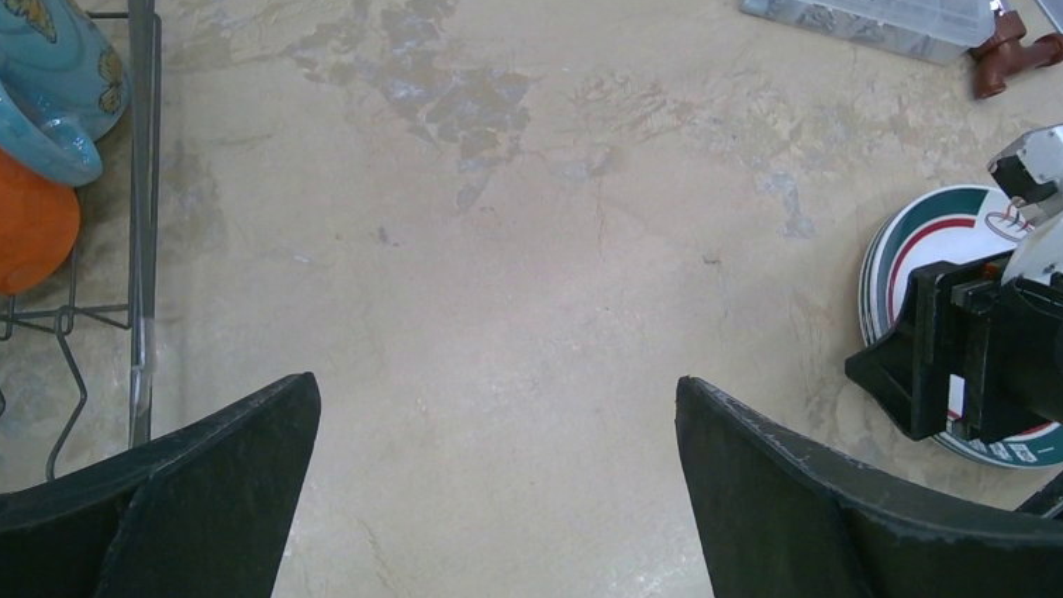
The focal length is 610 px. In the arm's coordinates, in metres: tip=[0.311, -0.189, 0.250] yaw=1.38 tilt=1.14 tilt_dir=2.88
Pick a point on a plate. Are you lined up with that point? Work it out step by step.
Plate: pixel (958, 227)
Where the gripper would land if lowered vertically: (450, 440)
Offset right in the image ≈ 0.366 m
Offset up in the image ≈ 0.157 m
Image right, in the arm's axes = (cos(yaw), sin(yaw)) = (cos(1.38), sin(1.38)) = (0.190, 0.982)
Image up, in the arm's axes = (-sin(yaw), cos(yaw)) = (-0.982, 0.190)
Move = offset right * image right + offset up * image up = 0.366 * (0.190, 0.982) + 0.157 * (-0.982, 0.190) = (-0.085, 0.389) m
Target = tip + move = (0.311, -0.189) + (-0.085, 0.389) = (0.226, 0.200) m
Distance to move = sqrt((-0.085)^2 + 0.389^2) = 0.398 m
Lined up (within 0.02 m)? 0.398 >= 0.02, so no
